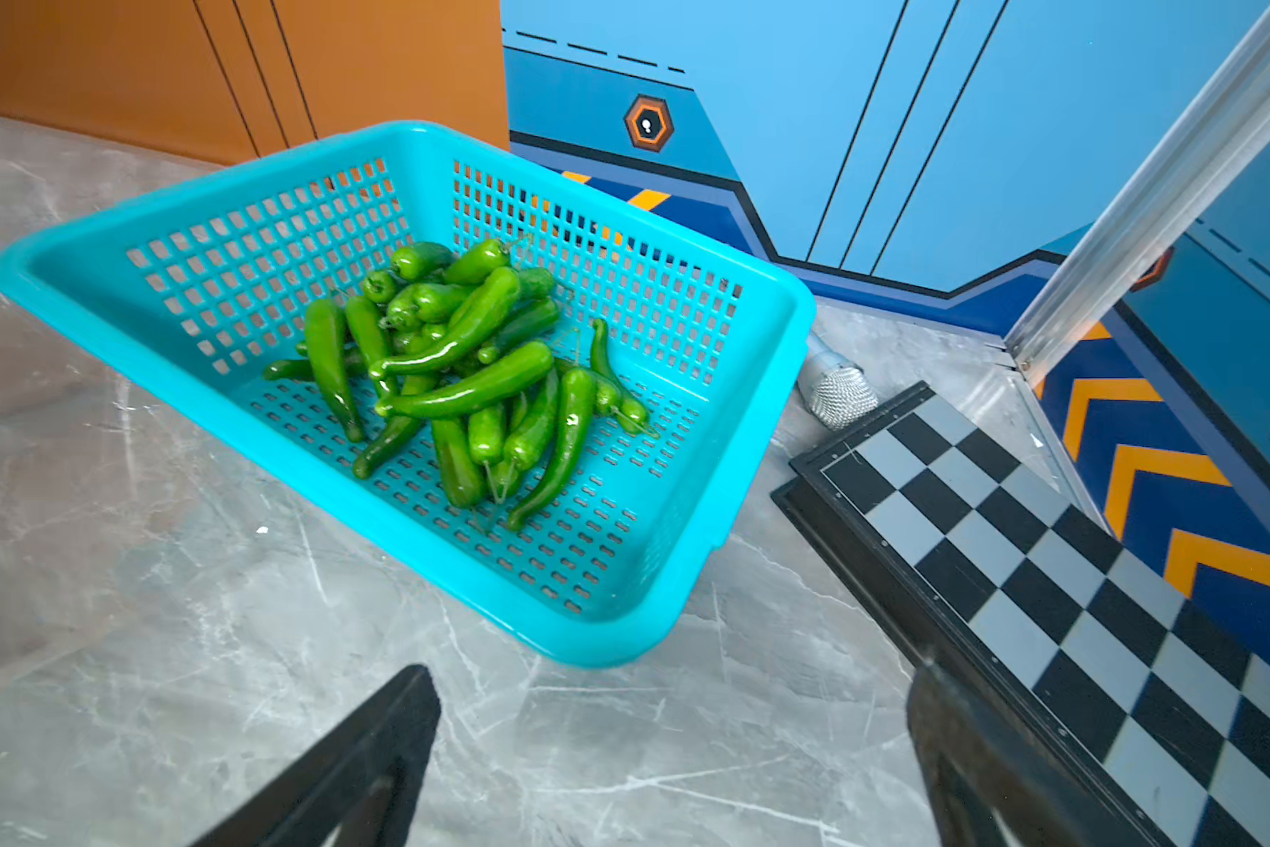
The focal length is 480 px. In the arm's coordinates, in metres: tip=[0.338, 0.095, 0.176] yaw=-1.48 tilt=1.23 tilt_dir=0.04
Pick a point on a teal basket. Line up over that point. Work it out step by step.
Teal basket: pixel (178, 282)
Where the gripper would land: (617, 811)
Gap right in the image ≈ -0.278 m
Gap up in the image ≈ 0.211 m
Image right, in the arm's axes = (cos(yaw), sin(yaw)) = (cos(-1.48), sin(-1.48)) = (0.091, -0.996)
Image up, in the arm's axes = (-sin(yaw), cos(yaw)) = (0.996, 0.091)
Move = gap right · image right + gap up · image up = -0.278 · (0.091, -0.996) + 0.211 · (0.996, 0.091) = (0.185, 0.296) m
Target = tip + move = (0.338, 0.095) + (0.185, 0.296) = (0.523, 0.391) m
Distance to move = √(0.185² + 0.296²) = 0.349 m
Lined up already (within 0.02 m)? 0.349 ≥ 0.02, so no
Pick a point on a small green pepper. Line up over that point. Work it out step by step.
Small green pepper: pixel (576, 396)
Where the gripper would land: (617, 811)
Gap right in the image ≈ -0.045 m
Gap up in the image ≈ 0.188 m
Image right, in the arm's axes = (cos(yaw), sin(yaw)) = (cos(-1.48), sin(-1.48)) = (0.091, -0.996)
Image up, in the arm's axes = (-sin(yaw), cos(yaw)) = (0.996, 0.091)
Move = gap right · image right + gap up · image up = -0.045 · (0.091, -0.996) + 0.188 · (0.996, 0.091) = (0.183, 0.062) m
Target = tip + move = (0.338, 0.095) + (0.183, 0.062) = (0.521, 0.157) m
Distance to move = √(0.183² + 0.062²) = 0.193 m
Lined up already (within 0.02 m)? 0.193 ≥ 0.02, so no
